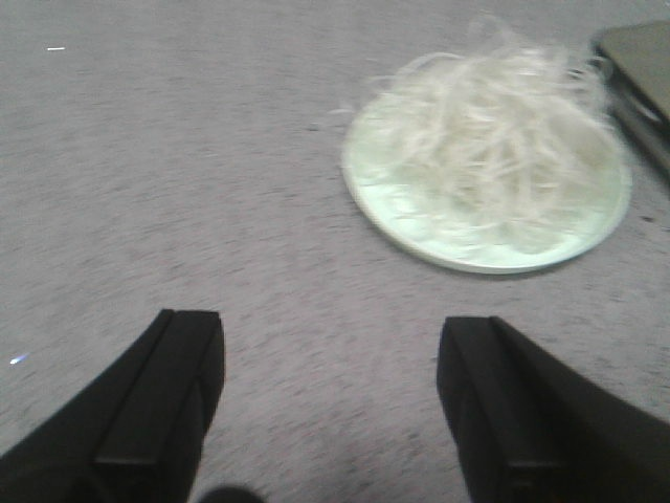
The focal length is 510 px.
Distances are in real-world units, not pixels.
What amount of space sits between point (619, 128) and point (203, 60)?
1.131 ft

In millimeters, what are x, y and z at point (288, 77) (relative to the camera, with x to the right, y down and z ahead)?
(-41, -129, 439)

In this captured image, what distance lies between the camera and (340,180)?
1.186 ft

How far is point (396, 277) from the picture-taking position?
0.31m

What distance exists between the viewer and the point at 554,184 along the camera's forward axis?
0.950 ft

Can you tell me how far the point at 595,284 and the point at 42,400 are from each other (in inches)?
12.22

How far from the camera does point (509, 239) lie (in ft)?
0.99

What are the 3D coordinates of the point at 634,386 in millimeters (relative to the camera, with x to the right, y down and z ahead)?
(153, 81, 266)

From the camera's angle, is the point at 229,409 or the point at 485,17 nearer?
the point at 229,409

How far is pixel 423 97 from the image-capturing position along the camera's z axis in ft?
1.05

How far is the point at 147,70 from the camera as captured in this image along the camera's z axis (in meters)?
0.45

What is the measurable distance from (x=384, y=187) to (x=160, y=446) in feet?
0.92

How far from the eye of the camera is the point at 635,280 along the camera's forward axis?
0.31 m

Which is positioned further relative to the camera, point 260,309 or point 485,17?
point 485,17

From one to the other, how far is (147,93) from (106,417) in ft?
1.30

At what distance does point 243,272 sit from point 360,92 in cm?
19.4

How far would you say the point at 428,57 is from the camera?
45.5cm

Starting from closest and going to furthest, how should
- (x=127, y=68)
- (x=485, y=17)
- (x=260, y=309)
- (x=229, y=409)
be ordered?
(x=229, y=409), (x=260, y=309), (x=127, y=68), (x=485, y=17)

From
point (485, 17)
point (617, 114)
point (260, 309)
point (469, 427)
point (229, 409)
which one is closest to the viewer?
point (469, 427)

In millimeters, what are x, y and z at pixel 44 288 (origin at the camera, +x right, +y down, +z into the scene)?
(-173, 36, 308)

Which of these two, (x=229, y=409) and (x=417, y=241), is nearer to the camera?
(x=229, y=409)

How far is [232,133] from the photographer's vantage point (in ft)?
1.29

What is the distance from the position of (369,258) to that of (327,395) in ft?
0.29
